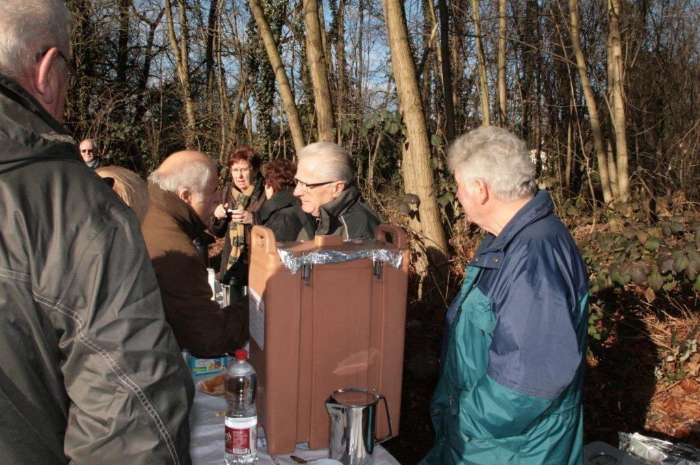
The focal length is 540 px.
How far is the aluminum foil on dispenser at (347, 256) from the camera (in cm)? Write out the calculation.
Opposite edges: (280, 260), (402, 261)
True span: about 34.2 cm
Span in pixels = sqrt((402 - 280)^2 + (261 - 260)^2) = 122 px
Depth = focal length * true span / span in pixels = 540 * 34.2 / 122 = 151.4 cm
